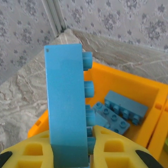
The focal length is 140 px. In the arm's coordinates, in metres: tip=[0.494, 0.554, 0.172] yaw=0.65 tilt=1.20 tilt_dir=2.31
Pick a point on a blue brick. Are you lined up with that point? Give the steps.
Blue brick: pixel (65, 112)
Spot straight below the gripper: (72, 135)
Offset right in the image ≈ 0.005 m, ignoring height (the point only appears left of the landing spot because of the viewpoint)
Offset up in the image ≈ -0.002 m
Image right, in the arm's axes = (cos(yaw), sin(yaw)) = (cos(0.65), sin(0.65)) = (0.796, 0.605)
Image up, in the arm's axes = (-sin(yaw), cos(yaw)) = (-0.605, 0.796)
Move = offset right × image right + offset up × image up = 0.005 × (0.796, 0.605) + (-0.002) × (-0.605, 0.796) = (0.005, 0.001) m
Target = tip + move = (0.494, 0.554) + (0.005, 0.001) = (0.499, 0.555) m
Distance to move = √(0.005² + 0.001²) = 0.005 m
Lined up (within 0.02 m)? 0.005 < 0.02, so yes
